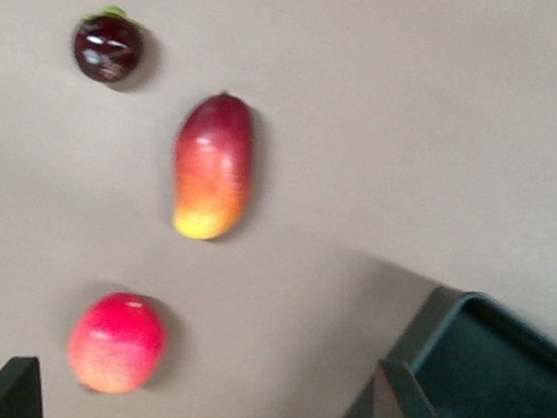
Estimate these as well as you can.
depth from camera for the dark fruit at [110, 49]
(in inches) 18.1
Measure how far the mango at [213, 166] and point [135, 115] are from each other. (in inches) 4.4
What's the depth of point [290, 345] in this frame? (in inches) 19.9
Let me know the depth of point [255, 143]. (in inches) 19.7
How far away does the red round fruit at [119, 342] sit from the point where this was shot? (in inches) 17.7
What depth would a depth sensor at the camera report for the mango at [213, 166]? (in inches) 17.7
